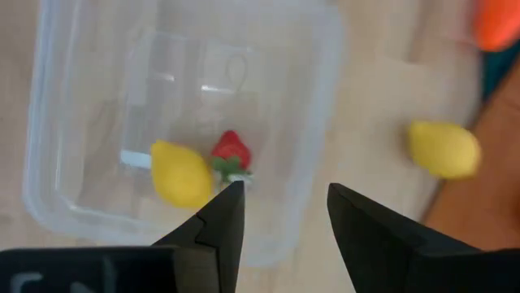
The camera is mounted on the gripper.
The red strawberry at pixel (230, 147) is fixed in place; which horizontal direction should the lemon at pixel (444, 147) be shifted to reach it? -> Left.
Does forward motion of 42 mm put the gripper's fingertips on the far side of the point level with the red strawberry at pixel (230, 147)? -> No.
